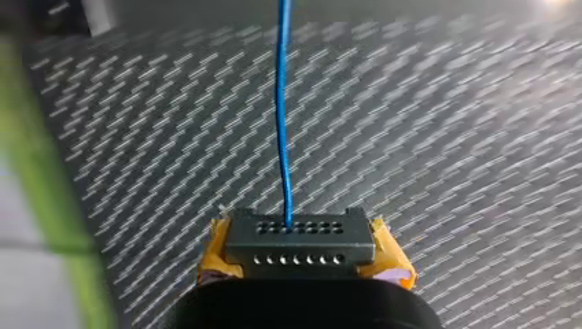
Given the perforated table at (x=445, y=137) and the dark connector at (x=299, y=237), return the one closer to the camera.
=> dark connector
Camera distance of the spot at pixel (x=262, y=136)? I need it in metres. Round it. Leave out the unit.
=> 0.32
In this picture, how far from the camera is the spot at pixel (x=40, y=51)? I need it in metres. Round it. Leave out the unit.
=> 0.32
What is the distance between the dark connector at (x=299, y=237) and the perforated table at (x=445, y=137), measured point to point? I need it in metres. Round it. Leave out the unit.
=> 0.21
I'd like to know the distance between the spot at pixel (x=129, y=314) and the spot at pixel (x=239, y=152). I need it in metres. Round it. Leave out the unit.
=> 0.24
